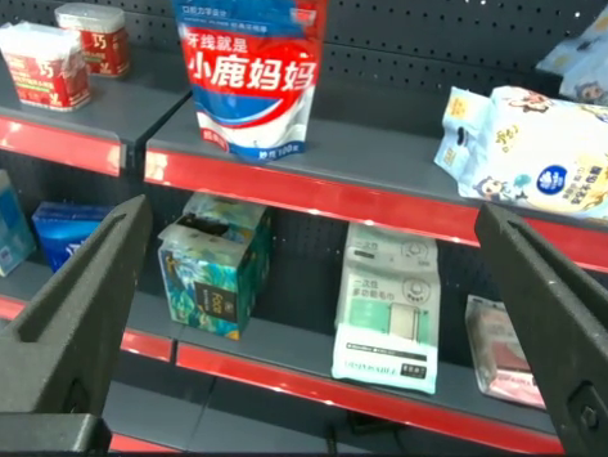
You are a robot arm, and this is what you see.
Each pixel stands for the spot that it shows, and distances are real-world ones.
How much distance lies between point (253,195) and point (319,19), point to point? 189 millimeters
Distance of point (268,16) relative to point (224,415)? 866 millimeters
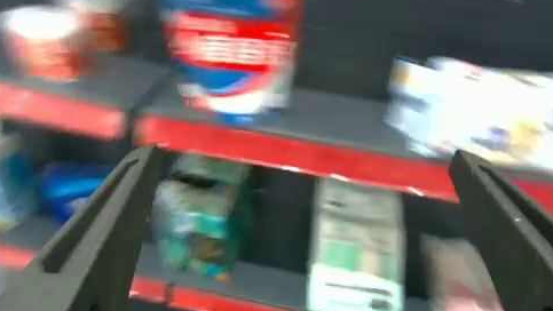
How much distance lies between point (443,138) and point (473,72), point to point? 80 millimeters
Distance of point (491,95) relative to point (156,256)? 655 millimeters
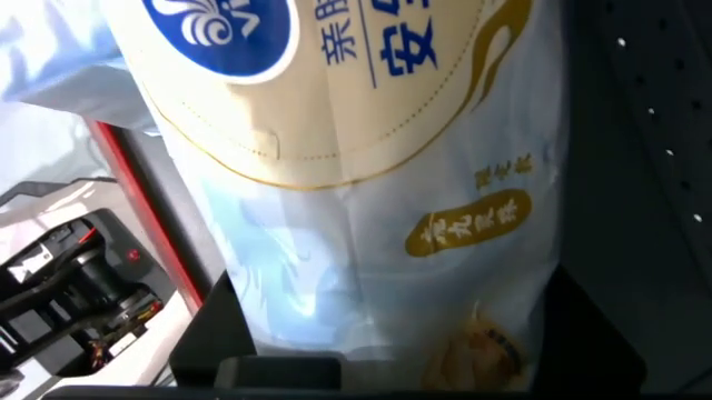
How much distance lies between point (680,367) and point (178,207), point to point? 347 millimeters
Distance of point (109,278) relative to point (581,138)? 1004 millimeters
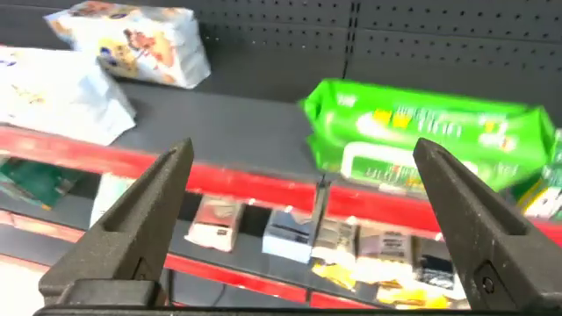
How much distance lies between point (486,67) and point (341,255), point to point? 467 millimeters
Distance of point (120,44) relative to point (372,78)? 408 millimeters
